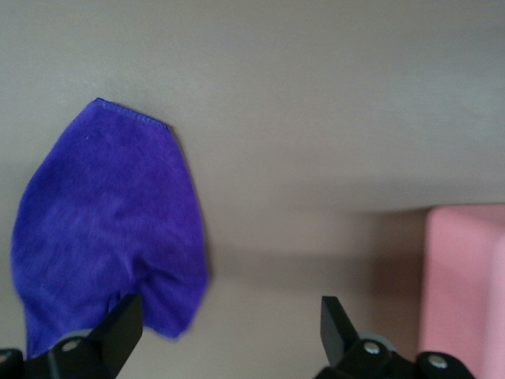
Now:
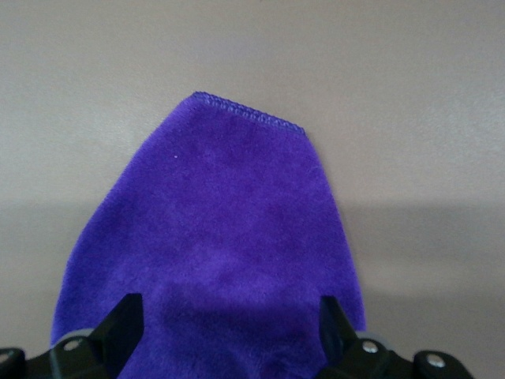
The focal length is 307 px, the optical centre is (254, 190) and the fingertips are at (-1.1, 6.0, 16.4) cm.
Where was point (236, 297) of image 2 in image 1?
[125, 225]
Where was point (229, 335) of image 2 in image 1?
[118, 246]
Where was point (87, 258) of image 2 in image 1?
[32, 199]
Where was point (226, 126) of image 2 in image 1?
[117, 121]
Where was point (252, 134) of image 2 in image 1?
[134, 126]
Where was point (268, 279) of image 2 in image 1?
[146, 215]
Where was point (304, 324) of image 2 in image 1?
[166, 243]
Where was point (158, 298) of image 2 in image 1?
[78, 223]
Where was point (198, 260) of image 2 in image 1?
[104, 202]
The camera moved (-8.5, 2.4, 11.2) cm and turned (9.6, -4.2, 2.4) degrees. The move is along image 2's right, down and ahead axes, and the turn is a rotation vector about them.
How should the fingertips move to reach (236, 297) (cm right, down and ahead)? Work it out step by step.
In image 1: (125, 225)
Lens distortion: small
Without the rotation = (125, 225) rotated by (-9.6, 4.2, -2.4) degrees = (149, 282)
Shift in x = 149 - 236 = -87 px
Pixels from centre = 149 - 254 = -105 px
Depth = (focal length × move right - pixels from centre × move ahead) / shift = (307 × (-8.5) - (-105) × 11.2) / (-87) = (-2609.5 - (-1176)) / (-87) = -1433.5 / (-87) = 16.5 cm
Right of the camera = (x - centre x) × depth / focal length = (236 - 254) × 16.5 / 307 = -1.0 cm
Down from the camera = (y - centre y) × depth / focal length = (297 - 190) × 16.5 / 307 = 5.8 cm
Offset = (right, down, depth) - fingertips = (-1.0, 5.8, 16.5) - (-1.1, 6.0, 16.4) = (0.1, -0.2, 0.1) cm
If I closed now, would that point be between the fingertips? yes
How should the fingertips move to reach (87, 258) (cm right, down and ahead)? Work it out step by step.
In image 1: (32, 199)
Lens distortion: small, but the shift is too small to rely on once the turn is undone
Depth by eye ≈ 18.1 cm
Right of the camera ≈ -10.0 cm
Down from the camera ≈ 4.1 cm
Offset = (right, down, depth) - fingertips = (-10.0, 4.1, 18.1) - (-1.1, 6.0, 16.4) = (-8.9, -1.9, 1.7) cm
If I closed now, would that point be between the fingertips? no
